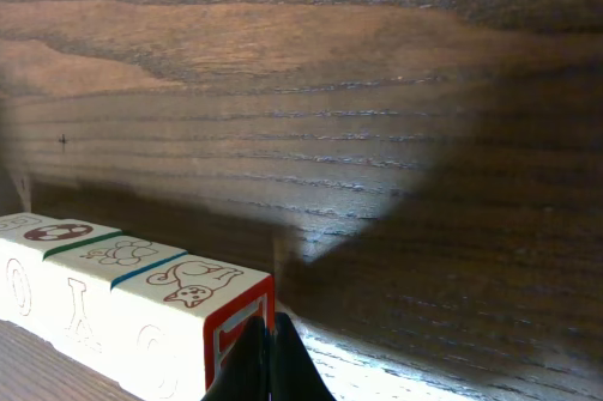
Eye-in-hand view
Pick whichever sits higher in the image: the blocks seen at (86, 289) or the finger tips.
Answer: The blocks seen at (86, 289).
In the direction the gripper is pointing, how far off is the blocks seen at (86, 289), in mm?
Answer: About 11mm.
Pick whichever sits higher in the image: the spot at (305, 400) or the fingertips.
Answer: The fingertips.
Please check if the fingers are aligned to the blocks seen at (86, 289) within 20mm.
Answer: No.
